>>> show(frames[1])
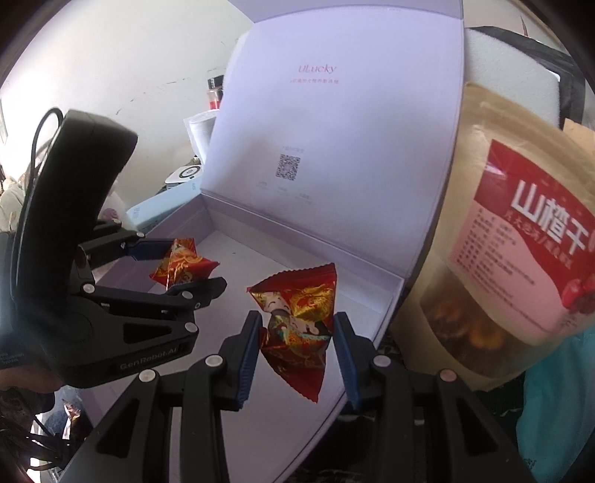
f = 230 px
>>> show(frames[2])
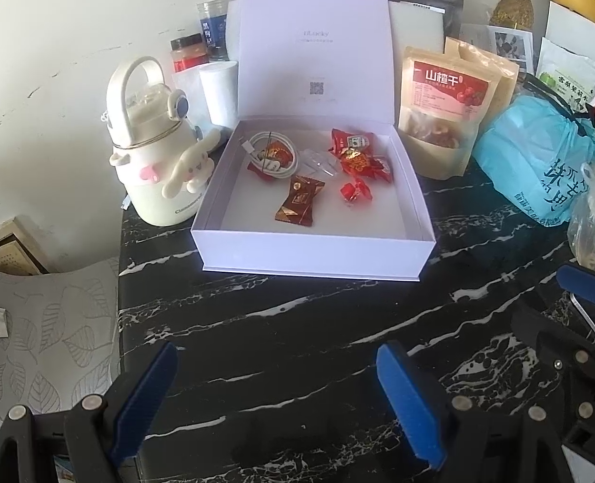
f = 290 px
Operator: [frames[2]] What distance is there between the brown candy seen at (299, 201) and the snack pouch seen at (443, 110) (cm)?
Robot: I'd say 22.6 cm.
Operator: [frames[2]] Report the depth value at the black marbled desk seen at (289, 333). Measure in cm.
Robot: Around 24.5 cm.
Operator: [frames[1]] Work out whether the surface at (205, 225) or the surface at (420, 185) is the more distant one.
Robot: The surface at (205, 225) is the farther one.
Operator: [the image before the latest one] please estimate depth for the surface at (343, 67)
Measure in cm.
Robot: Estimated at 12.3 cm.
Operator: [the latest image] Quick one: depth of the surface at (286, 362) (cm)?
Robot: Close to 22.8 cm.
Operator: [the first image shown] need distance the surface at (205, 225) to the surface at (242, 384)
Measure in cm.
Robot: Best guess: 21.2 cm.
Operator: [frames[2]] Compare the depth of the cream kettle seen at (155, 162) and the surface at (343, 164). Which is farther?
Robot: The surface at (343, 164) is farther.
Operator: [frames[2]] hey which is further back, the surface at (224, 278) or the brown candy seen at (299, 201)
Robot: Looks like the brown candy seen at (299, 201).
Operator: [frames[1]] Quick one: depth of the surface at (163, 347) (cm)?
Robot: I'd estimate 8.4 cm.
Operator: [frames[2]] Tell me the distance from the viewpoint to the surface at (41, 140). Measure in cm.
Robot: I'd say 42.9 cm.
